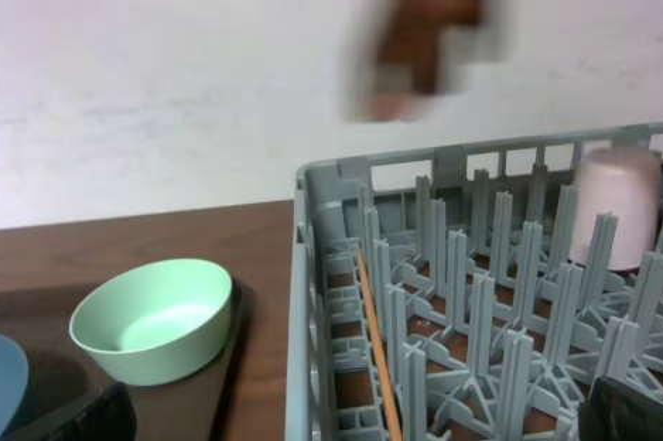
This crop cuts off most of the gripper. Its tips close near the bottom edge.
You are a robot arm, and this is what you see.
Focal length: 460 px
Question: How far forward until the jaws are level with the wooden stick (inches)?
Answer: 5.3

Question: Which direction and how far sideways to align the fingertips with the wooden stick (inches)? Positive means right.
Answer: 1.0

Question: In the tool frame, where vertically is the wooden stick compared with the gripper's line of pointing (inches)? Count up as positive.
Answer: -5.4

